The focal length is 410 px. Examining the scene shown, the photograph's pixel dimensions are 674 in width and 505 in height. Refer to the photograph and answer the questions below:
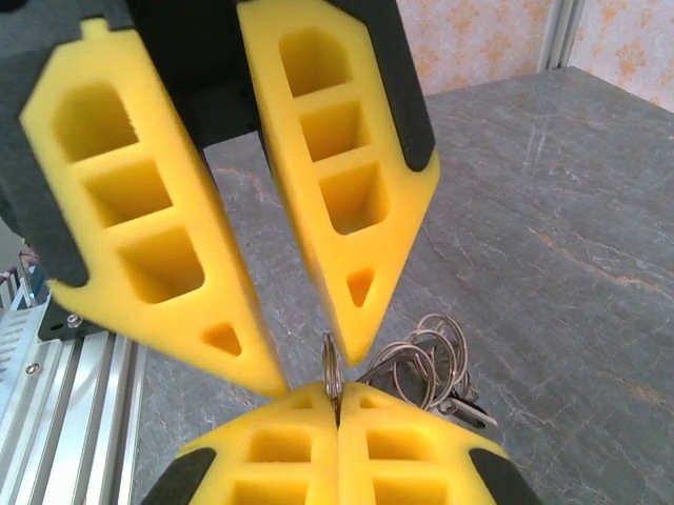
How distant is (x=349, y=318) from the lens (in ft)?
0.236

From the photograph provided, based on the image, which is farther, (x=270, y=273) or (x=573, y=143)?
(x=573, y=143)

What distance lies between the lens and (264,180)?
0.545m

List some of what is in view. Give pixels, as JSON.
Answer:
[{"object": "keys", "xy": [453, 400]}, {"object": "keyring", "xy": [332, 368]}]

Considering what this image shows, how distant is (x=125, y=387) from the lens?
336 mm

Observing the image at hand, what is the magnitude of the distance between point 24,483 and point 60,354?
0.110 m

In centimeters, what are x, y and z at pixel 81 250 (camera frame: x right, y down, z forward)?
(-4.0, 0.0, 6.2)

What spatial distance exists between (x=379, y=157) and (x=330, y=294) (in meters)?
0.025

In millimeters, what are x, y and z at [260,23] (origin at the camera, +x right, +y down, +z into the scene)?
(-13, -37, 67)

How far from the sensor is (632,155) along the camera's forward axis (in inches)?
19.93

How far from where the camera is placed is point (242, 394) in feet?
1.046

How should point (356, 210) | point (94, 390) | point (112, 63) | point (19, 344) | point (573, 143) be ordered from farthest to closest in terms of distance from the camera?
point (573, 143) → point (19, 344) → point (94, 390) → point (356, 210) → point (112, 63)

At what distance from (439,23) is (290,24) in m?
0.733

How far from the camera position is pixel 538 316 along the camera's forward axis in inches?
13.62

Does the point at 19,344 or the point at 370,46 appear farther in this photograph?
the point at 19,344

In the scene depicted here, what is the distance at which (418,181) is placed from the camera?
0.242 feet

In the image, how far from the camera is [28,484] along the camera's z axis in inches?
11.27

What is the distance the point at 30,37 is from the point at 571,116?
2.217 ft
